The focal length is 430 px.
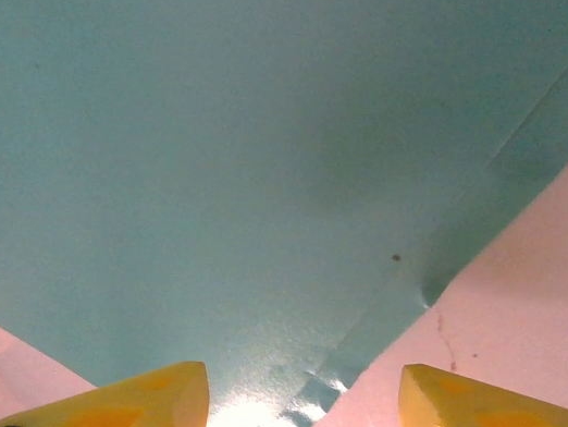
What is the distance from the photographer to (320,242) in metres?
0.11

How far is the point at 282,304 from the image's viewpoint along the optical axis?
0.13 m

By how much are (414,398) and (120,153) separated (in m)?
0.10

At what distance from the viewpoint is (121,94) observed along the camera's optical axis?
11.5 centimetres

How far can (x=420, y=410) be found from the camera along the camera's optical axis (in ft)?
0.25

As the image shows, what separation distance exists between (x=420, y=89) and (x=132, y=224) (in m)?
0.10

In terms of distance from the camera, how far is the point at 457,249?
9.5cm

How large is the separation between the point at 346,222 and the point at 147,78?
0.200 ft

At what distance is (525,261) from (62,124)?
0.429 ft

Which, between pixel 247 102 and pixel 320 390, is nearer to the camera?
pixel 247 102

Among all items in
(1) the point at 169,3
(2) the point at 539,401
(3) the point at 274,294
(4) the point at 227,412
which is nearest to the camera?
(2) the point at 539,401

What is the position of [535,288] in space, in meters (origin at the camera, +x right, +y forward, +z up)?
(0.055, 0.091, -0.016)

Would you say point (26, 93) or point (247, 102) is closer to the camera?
point (247, 102)

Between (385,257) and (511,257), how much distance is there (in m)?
0.03

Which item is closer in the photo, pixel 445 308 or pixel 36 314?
pixel 445 308

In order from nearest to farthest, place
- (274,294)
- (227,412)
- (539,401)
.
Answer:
(539,401) → (274,294) → (227,412)

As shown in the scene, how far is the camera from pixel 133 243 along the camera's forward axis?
5.72 inches

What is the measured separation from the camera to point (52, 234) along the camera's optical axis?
0.16m

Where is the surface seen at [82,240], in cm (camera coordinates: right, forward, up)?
(-7.4, 15.8, -1.0)

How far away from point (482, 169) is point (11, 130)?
14.3cm

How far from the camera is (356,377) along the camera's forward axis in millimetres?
131

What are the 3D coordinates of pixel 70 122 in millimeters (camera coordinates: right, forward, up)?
(-63, 129, 27)

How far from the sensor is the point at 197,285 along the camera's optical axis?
14.2cm
